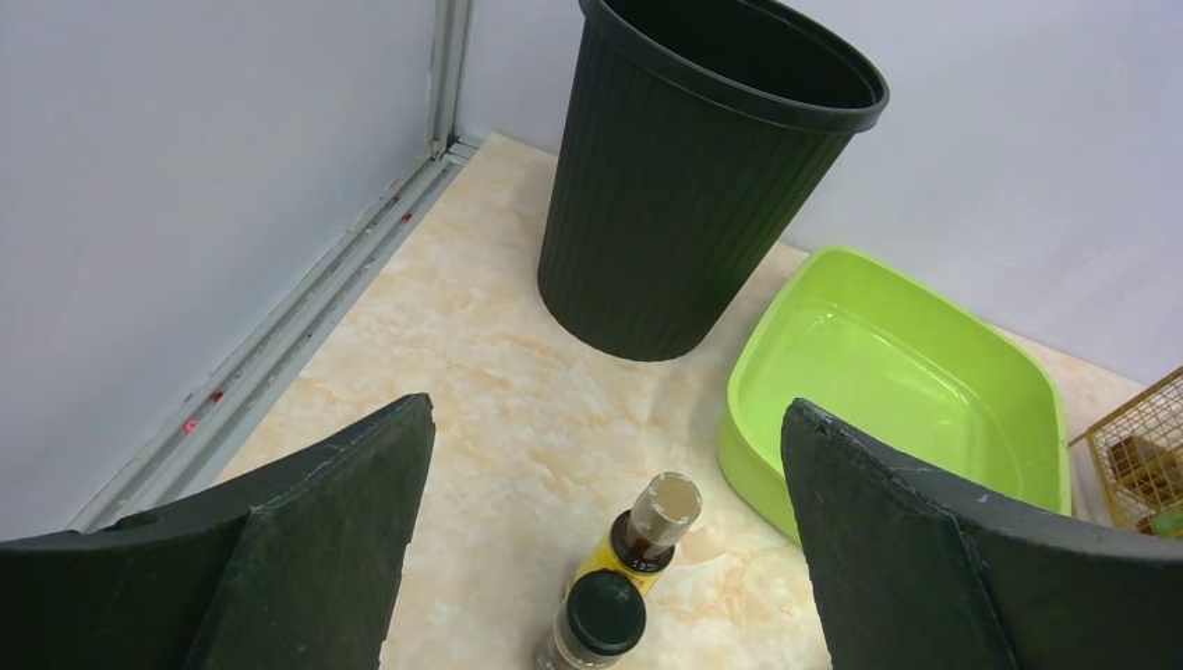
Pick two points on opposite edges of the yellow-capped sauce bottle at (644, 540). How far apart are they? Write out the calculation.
Physical size ≈ 3.5 cm
Endpoints: (615, 519), (670, 560)
Apparent size = √((670 - 615)² + (560 - 519)²) = 69 px
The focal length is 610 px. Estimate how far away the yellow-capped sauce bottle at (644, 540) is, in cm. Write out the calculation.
Depth = focal length × physical size / apparent size = 610 × 3.5 / 69 = 30.9 cm
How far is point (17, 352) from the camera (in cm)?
31.1
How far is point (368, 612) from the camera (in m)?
0.111
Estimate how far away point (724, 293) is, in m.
0.520
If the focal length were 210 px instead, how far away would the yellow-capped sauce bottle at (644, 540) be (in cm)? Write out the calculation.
Depth = focal length × physical size / apparent size = 210 × 3.5 / 69 = 10.7 cm
